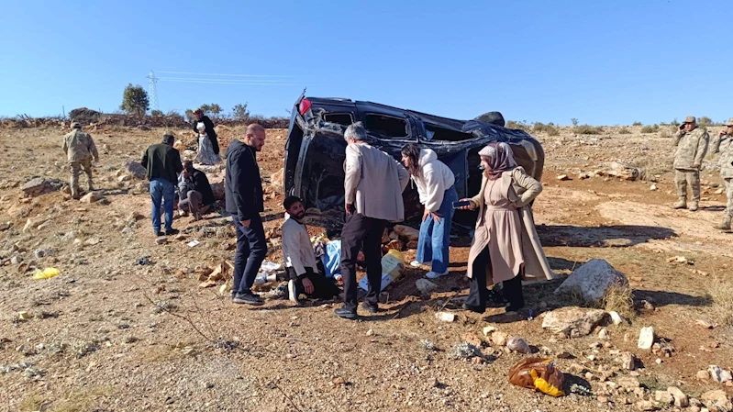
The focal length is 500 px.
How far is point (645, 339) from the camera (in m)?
3.77
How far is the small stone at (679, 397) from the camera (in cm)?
302.9
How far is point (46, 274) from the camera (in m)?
6.34
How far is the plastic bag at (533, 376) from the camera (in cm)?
323.0
